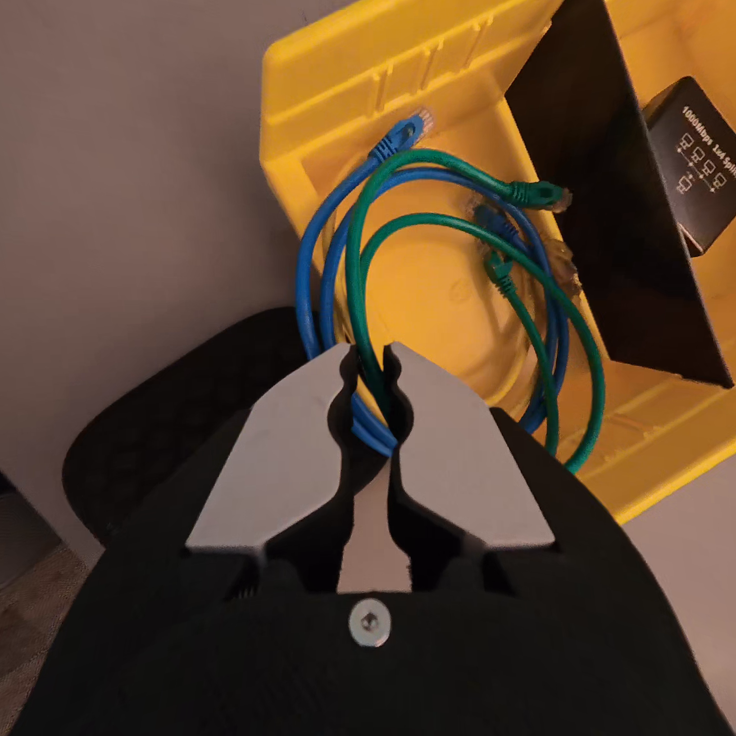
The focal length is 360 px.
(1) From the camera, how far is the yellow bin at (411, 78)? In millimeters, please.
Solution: 157
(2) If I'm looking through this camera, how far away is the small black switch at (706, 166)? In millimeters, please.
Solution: 213
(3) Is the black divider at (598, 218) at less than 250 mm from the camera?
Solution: yes
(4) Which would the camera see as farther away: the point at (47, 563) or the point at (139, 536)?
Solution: point at (47, 563)
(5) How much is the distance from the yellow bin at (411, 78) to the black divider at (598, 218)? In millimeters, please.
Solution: 124
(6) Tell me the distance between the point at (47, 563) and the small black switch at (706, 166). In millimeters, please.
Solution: 1374
